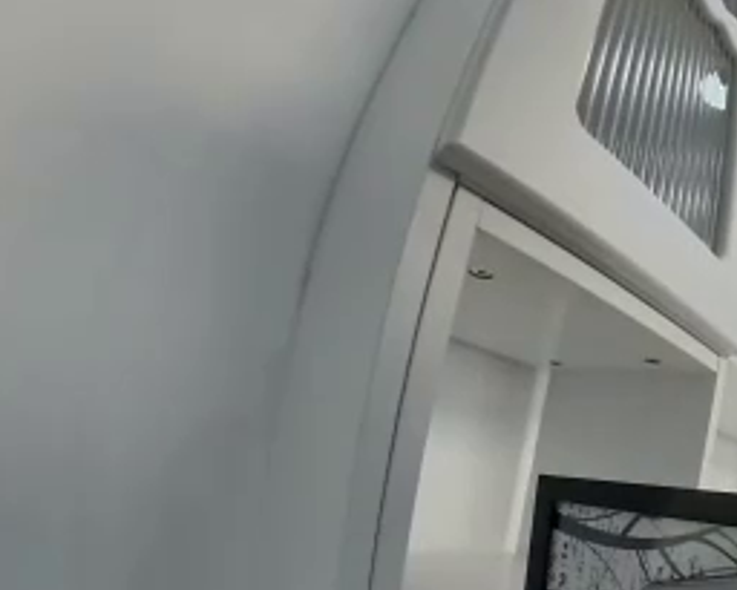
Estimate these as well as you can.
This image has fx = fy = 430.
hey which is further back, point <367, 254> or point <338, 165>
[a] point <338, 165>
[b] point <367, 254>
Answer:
[a]
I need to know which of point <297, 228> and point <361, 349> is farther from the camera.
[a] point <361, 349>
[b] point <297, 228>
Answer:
[b]
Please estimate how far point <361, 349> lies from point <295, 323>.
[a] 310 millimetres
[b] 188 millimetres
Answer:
[b]
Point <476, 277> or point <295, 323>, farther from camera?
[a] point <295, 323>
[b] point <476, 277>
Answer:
[a]
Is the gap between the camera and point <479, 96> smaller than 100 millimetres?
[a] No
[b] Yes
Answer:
[a]
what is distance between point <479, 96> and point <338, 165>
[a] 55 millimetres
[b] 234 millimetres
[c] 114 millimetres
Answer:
[b]
